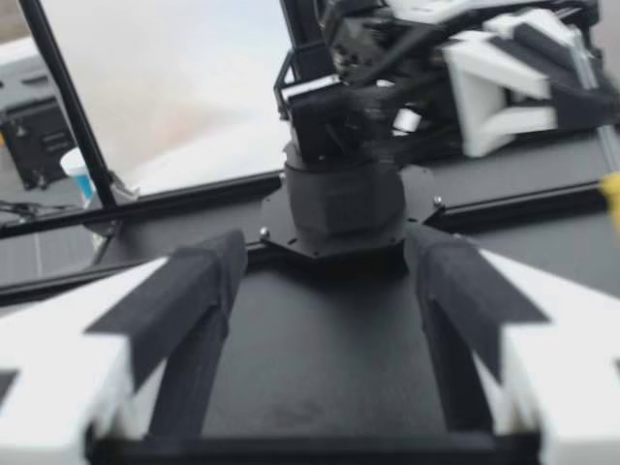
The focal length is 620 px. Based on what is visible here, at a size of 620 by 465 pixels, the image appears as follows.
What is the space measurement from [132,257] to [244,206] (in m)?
0.158

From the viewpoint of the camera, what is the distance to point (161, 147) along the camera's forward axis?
33.69 inches

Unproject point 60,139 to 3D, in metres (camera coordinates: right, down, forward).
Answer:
(-1.223, -0.510, 3.059)

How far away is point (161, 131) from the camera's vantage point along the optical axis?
844 millimetres

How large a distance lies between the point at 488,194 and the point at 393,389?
332mm

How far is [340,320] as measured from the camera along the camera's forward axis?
0.571 metres

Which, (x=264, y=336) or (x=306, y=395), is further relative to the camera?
(x=264, y=336)

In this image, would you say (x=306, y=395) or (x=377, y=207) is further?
(x=377, y=207)

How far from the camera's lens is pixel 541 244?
62.0 centimetres

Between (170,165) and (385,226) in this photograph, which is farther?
(170,165)

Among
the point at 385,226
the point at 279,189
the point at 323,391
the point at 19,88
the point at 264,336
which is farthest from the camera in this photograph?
the point at 19,88

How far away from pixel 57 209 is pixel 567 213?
2.246 ft

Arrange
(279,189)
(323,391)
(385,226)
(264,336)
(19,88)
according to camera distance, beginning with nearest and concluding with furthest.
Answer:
(323,391)
(264,336)
(385,226)
(279,189)
(19,88)

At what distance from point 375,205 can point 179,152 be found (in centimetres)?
34.7

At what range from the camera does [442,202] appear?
0.671m

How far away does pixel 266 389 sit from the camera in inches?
20.17

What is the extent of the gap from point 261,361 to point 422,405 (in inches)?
5.90

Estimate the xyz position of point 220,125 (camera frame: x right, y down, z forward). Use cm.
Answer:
(-12.1, -16.2, 85.8)

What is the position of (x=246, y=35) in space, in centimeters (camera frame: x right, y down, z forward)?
(-7.9, -26.8, 80.0)

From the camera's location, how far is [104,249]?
2.584ft

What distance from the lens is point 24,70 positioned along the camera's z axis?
2.908 m

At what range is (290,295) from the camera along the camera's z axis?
621 mm

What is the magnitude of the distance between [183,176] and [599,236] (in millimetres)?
544
